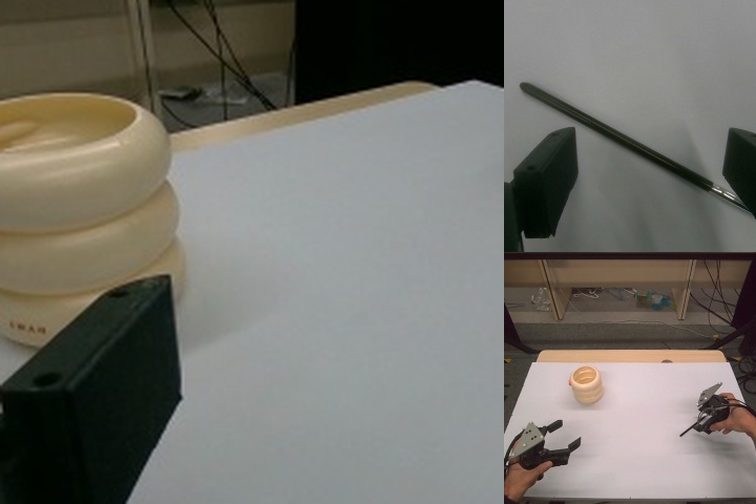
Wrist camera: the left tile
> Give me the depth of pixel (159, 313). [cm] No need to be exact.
Around 10 cm.
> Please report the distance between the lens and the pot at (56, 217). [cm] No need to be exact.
It's 25 cm away.
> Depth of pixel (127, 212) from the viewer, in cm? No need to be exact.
That's 27 cm.
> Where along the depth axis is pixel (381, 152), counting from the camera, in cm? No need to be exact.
It's about 52 cm away.
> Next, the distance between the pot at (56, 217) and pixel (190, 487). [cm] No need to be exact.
approx 13 cm
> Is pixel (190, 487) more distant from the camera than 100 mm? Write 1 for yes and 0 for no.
1
